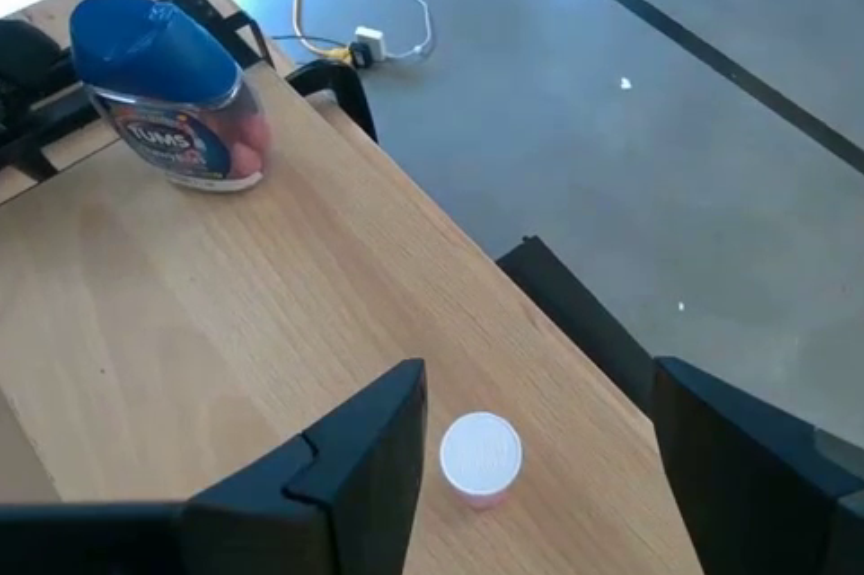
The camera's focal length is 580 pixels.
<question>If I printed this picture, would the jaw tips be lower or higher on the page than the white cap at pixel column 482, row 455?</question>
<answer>Higher.</answer>
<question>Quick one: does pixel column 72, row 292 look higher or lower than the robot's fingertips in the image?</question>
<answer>Higher.</answer>
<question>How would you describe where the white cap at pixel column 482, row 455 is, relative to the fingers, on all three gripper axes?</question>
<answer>Left 0.014 metres, then down 0.061 metres, then forward 0.058 metres.</answer>
